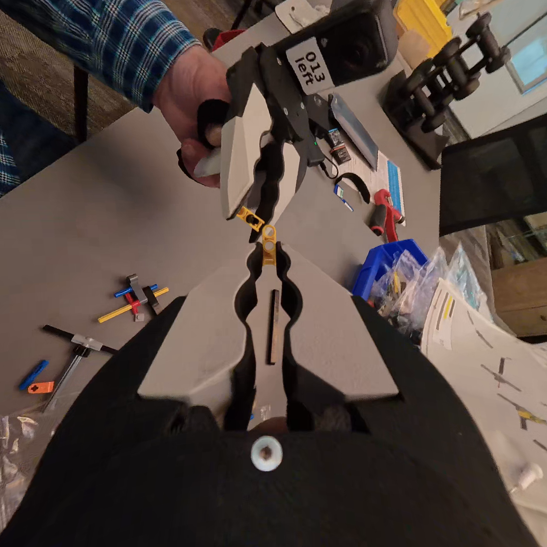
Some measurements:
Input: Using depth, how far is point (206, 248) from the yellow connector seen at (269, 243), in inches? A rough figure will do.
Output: 9
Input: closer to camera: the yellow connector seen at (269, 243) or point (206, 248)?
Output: yellow connector seen at (269, 243)
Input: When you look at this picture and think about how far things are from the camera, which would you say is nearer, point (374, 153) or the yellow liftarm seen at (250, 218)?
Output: yellow liftarm seen at (250, 218)
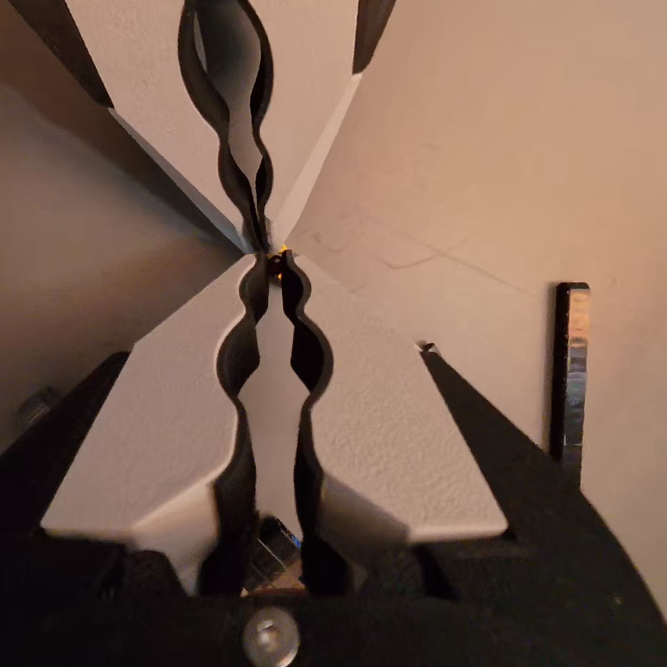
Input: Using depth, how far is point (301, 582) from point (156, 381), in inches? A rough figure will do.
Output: 5
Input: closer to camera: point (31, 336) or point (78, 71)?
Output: point (78, 71)
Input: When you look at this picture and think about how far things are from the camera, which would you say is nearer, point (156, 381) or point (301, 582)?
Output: point (156, 381)
